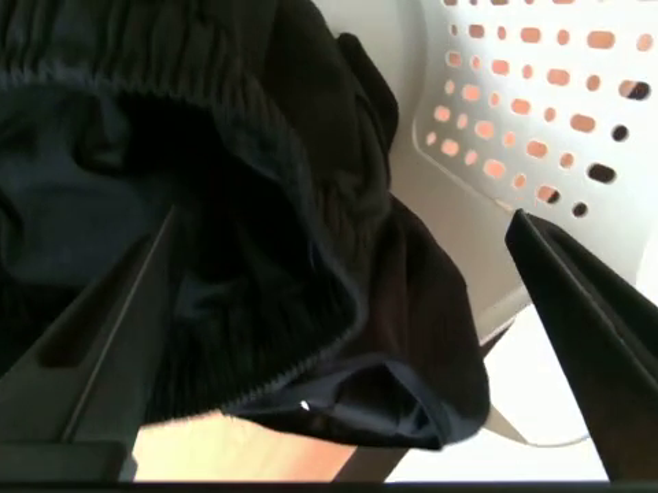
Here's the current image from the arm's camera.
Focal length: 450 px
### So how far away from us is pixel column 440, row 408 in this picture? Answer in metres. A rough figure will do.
About 0.30 metres.

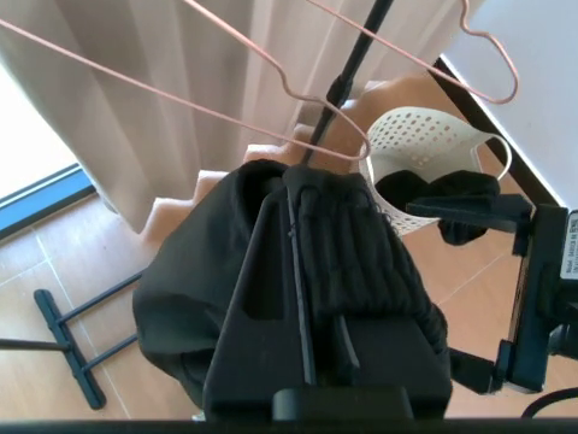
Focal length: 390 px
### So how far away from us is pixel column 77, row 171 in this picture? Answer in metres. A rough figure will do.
About 1.30 metres.

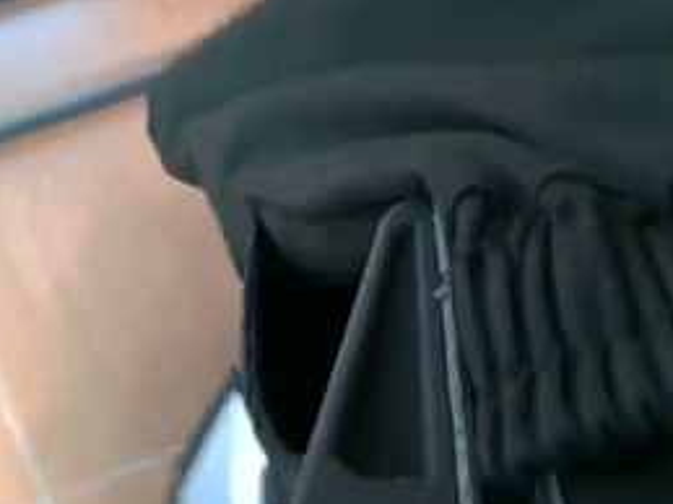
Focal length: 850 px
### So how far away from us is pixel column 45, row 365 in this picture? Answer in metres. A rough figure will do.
About 1.17 metres.

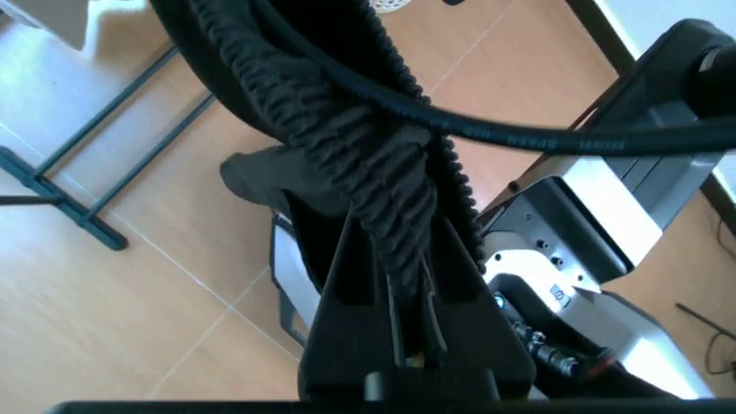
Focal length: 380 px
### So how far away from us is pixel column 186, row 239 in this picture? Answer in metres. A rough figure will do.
About 1.15 metres.

